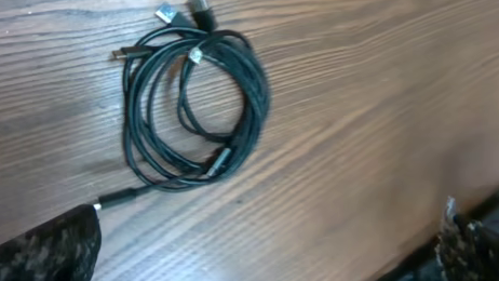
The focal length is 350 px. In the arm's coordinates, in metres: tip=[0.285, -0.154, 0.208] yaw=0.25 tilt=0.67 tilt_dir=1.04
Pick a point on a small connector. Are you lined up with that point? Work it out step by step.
Small connector: at (201, 10)
Spot straight below the gripper: (143, 143)
Offset right in the picture ~ 0.045 m
Offset up in the picture ~ 0.110 m
Picture right, in the arm's axes = (cos(yaw), sin(yaw)) = (cos(0.25), sin(0.25)) = (0.969, 0.247)
Picture up, in the arm's axes = (-sin(yaw), cos(yaw)) = (-0.247, 0.969)
Move = offset right * picture right + offset up * picture up = 0.045 * (0.969, 0.247) + 0.110 * (-0.247, 0.969) = (0.016, 0.118) m
Target = tip + move = (0.285, -0.154) + (0.016, 0.118) = (0.301, -0.036) m
Length of the move = sqrt(0.016**2 + 0.118**2) = 0.119 m
Lined up (within 0.02 m)? 0.119 >= 0.02, so no
